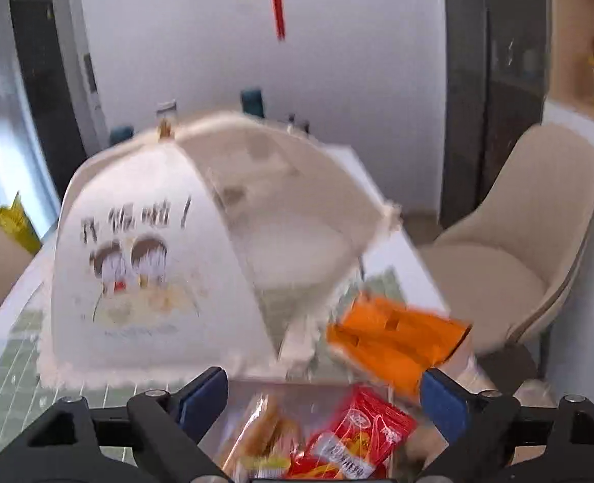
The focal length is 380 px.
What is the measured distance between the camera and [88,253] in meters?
0.49

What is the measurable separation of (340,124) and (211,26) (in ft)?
2.81

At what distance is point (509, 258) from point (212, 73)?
158.1 cm

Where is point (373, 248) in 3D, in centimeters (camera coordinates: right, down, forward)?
(13.7, 1.1, 67.7)

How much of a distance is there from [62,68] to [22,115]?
3.477 ft

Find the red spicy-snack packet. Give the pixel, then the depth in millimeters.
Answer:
(359,442), 314 millimeters

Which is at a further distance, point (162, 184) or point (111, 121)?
point (111, 121)

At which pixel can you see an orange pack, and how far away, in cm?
(394, 337), 39.0 cm

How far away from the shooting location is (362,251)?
671 millimetres

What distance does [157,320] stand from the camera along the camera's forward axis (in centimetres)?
48.1

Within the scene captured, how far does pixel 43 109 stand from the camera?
112.62 inches

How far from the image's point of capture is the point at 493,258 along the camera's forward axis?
1.16m

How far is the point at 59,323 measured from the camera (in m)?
0.49

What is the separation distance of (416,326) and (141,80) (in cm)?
189.7

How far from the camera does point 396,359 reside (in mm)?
387

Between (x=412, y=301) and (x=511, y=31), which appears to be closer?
(x=412, y=301)

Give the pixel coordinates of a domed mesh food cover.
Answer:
(195, 255)

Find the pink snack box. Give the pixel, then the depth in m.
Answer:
[287,387], 0.371 m

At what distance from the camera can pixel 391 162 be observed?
2.10 metres

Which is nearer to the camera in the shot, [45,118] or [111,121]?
[111,121]

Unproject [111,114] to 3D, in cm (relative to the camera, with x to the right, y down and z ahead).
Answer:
(-100.3, -70.2, 181.5)
